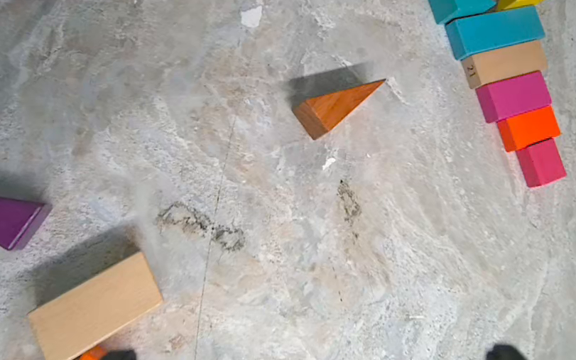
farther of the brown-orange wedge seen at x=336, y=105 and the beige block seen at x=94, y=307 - The brown-orange wedge
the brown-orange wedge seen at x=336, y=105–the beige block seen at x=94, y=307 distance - 0.173m
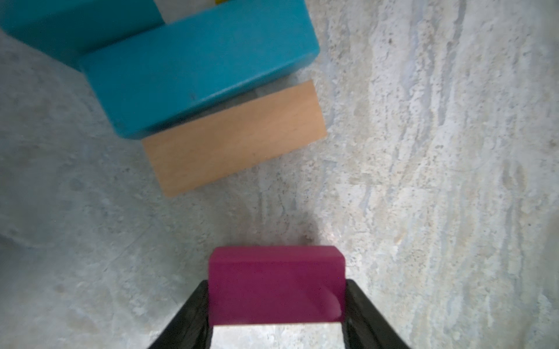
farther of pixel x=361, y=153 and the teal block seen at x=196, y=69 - Pixel x=361, y=153
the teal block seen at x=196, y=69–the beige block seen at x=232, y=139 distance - 0.028m
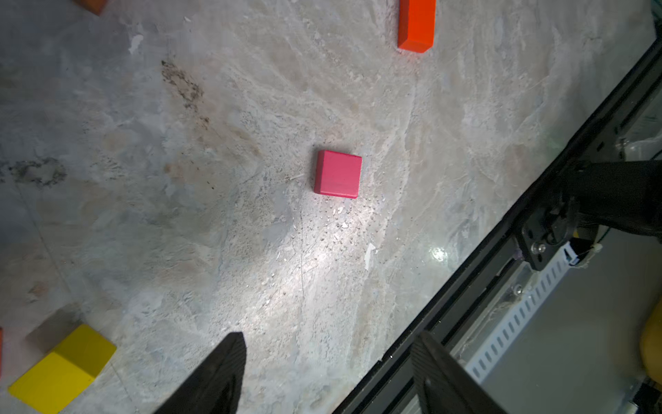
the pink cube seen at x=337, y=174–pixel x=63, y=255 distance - 0.168m
